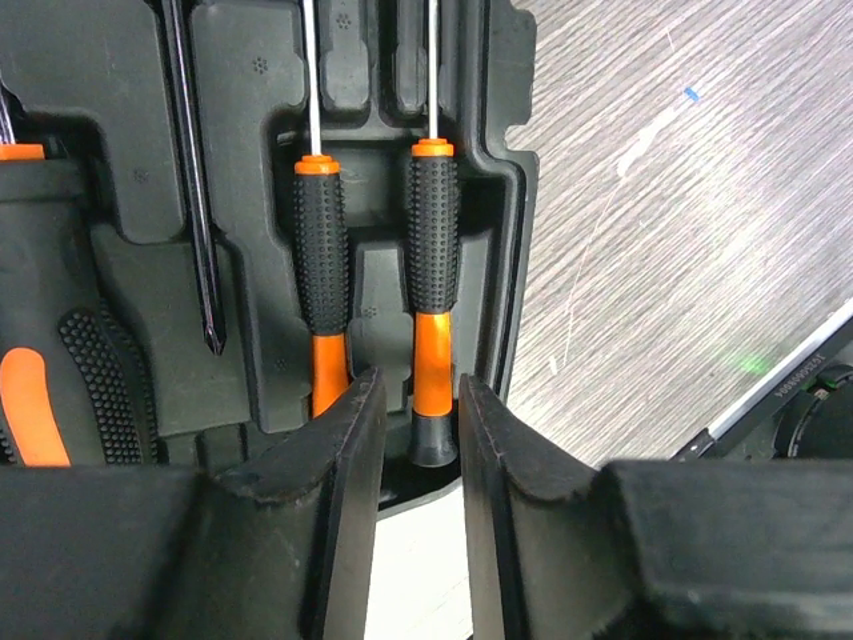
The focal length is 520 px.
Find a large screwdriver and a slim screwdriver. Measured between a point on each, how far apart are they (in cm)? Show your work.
Large screwdriver: pixel (433, 243), depth ~ 13.9 cm
Slim screwdriver: pixel (321, 230), depth ~ 12.9 cm
Difference in the image plane ~ 2.8 cm
Depth difference = 13.9 - 12.9 = 1.0 cm
Total distance = sqrt(difference in the image plane**2 + depth difference**2) = sqrt(2.8**2 + 1.0**2) = 3.0 cm
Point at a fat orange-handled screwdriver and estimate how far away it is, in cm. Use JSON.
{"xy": [75, 406], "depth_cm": 11.3}
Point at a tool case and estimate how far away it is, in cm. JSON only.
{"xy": [87, 72], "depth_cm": 10.4}
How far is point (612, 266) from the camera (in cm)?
20.5
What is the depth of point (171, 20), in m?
0.11
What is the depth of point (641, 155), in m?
0.19
